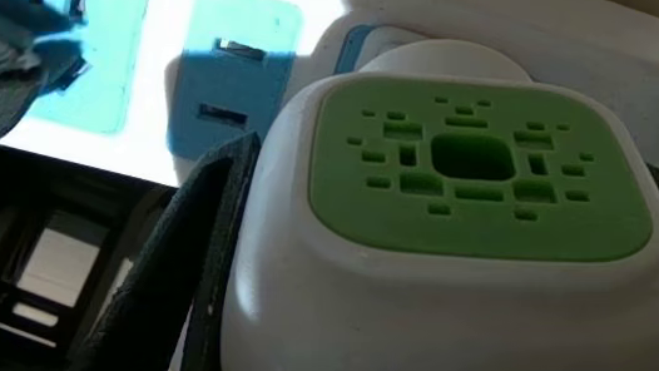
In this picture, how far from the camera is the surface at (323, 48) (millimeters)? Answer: 144 mm
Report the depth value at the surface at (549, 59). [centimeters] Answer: 14.3 cm
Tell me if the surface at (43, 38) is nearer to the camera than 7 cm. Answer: No
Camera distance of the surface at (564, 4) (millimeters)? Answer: 148 mm
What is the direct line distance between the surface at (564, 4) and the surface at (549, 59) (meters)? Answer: 0.013 m
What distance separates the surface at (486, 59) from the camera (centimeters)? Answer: 12.8 cm
